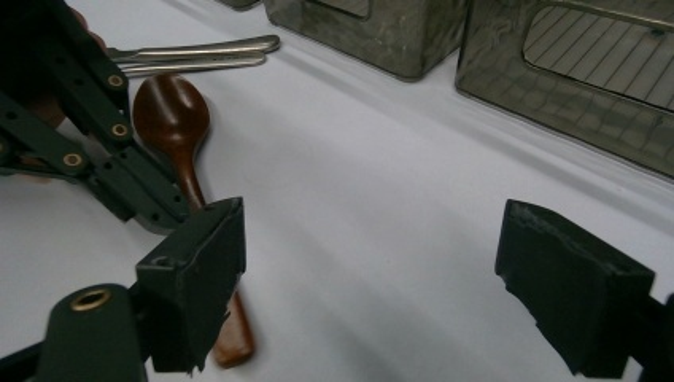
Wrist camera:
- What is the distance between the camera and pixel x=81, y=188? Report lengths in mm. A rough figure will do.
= 190
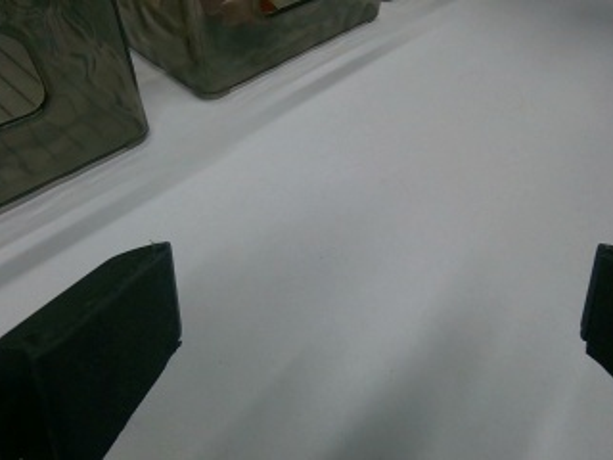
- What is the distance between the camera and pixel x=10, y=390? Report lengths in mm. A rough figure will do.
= 57
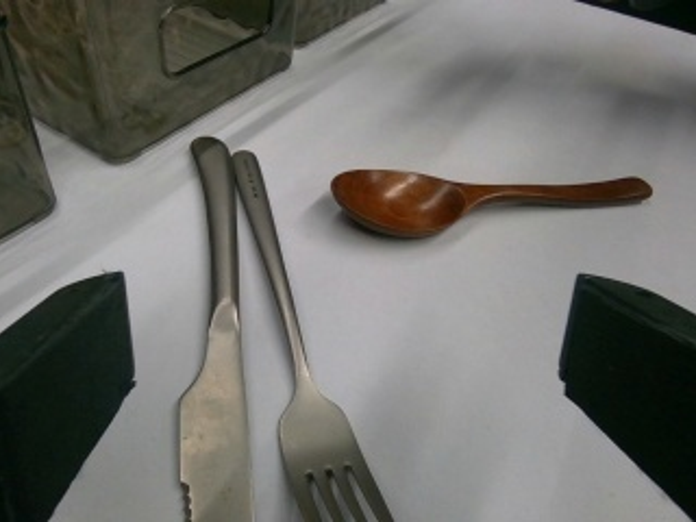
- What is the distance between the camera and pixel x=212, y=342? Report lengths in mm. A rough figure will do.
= 164
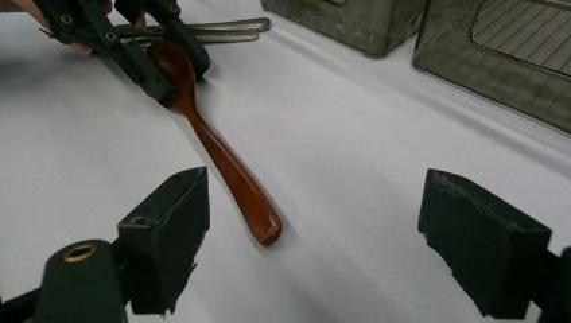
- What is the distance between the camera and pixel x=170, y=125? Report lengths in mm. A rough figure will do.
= 203
